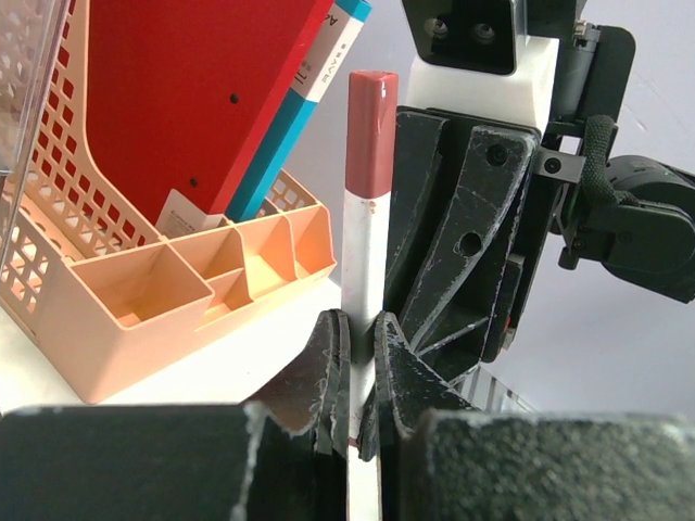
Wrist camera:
Report the depth value at the spot at pixel (x=39, y=269). Measure in cm.
=> The depth is 33.9 cm.
How far into the scene is the red folder at pixel (x=197, y=88), counting from the camera? Measure in cm.
=> 39.3 cm or so.
Along the viewing direction, how far away is the red cap at pixel (x=370, y=136)? Measure in cm.
=> Around 11.0 cm.
